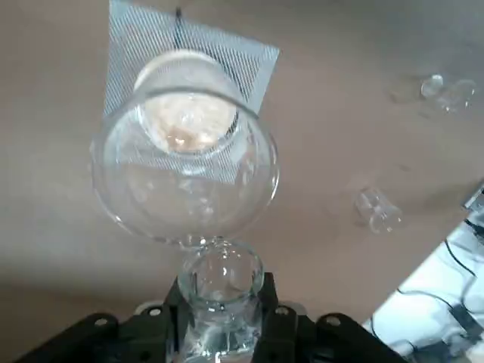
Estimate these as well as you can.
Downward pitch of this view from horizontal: 58°
